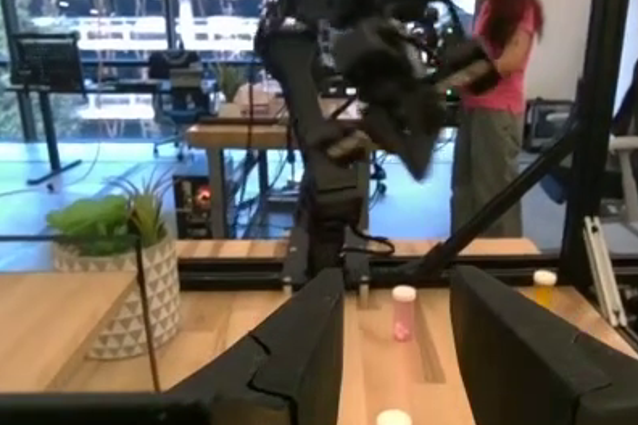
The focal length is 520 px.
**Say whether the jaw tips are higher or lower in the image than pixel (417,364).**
higher

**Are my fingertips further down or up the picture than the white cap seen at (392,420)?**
up

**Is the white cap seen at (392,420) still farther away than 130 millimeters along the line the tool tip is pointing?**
yes

